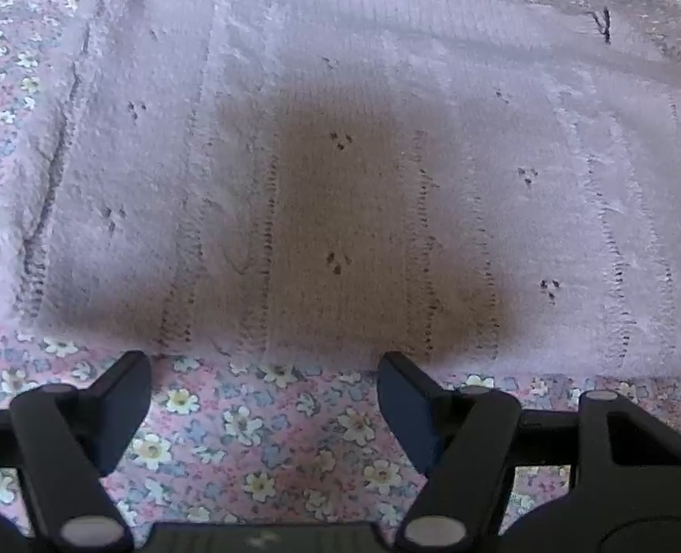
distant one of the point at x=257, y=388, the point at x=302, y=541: The point at x=257, y=388
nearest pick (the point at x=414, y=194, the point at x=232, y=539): The point at x=232, y=539
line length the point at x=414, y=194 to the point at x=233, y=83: 84 mm
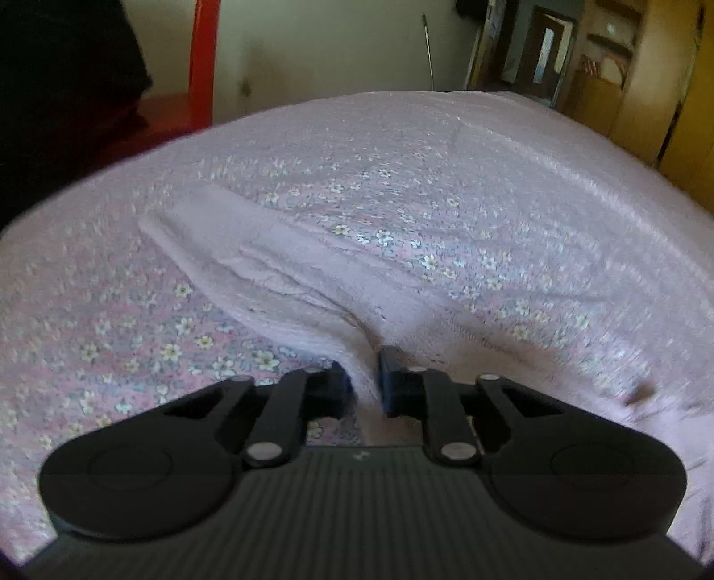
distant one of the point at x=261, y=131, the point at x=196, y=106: The point at x=196, y=106
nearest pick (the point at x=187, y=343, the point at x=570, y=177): The point at x=187, y=343
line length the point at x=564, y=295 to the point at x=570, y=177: 325 mm
